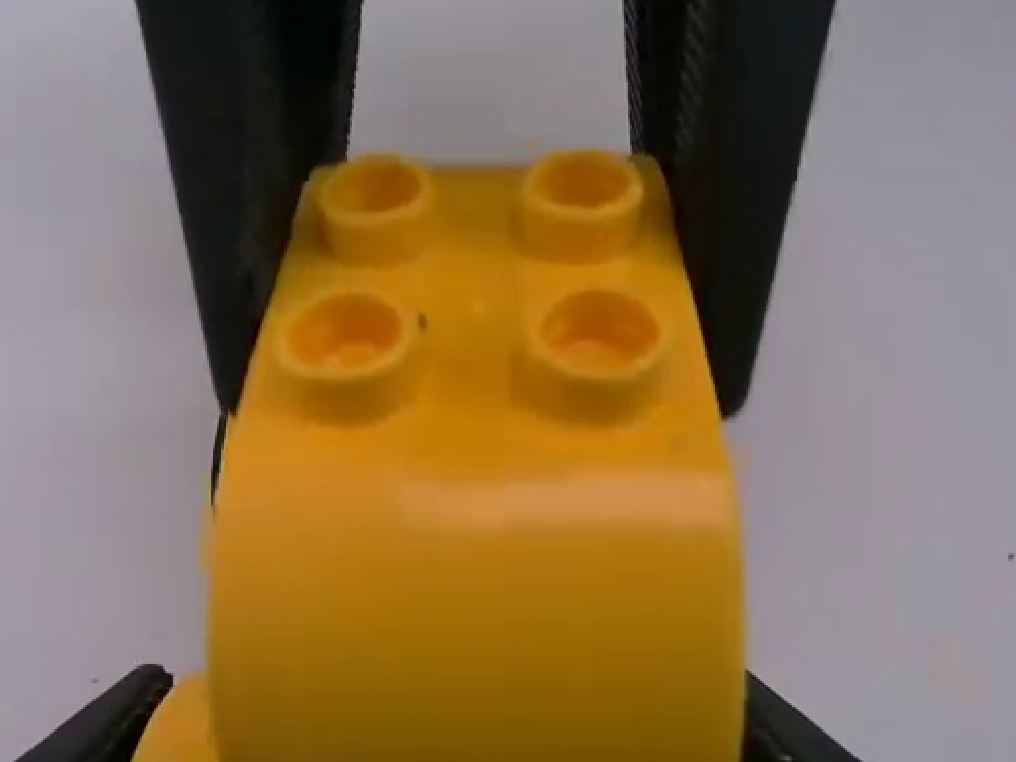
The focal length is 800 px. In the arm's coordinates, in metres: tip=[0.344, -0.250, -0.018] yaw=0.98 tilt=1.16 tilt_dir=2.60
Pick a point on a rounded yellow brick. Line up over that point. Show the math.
Rounded yellow brick: pixel (468, 614)
Spot straight below the gripper: (428, 704)
Error right in the image ≈ 0.008 m
Error up in the image ≈ -0.014 m, ignoring height (the point only appears above the landing spot because of the viewpoint)
Image right, in the arm's axes = (cos(yaw), sin(yaw)) = (cos(0.98), sin(0.98)) = (0.557, 0.830)
Image up, in the arm's axes = (-sin(yaw), cos(yaw)) = (-0.830, 0.557)
Move = error right * image right + error up * image up = 0.008 * (0.557, 0.830) + (-0.014) * (-0.830, 0.557) = (0.016, -0.001) m
Target = tip + move = (0.344, -0.250) + (0.016, -0.001) = (0.360, -0.251) m
Distance to move = sqrt(0.016^2 + (-0.001)^2) = 0.016 m
Lined up already (within 0.02 m)? 0.016 < 0.02, so yes
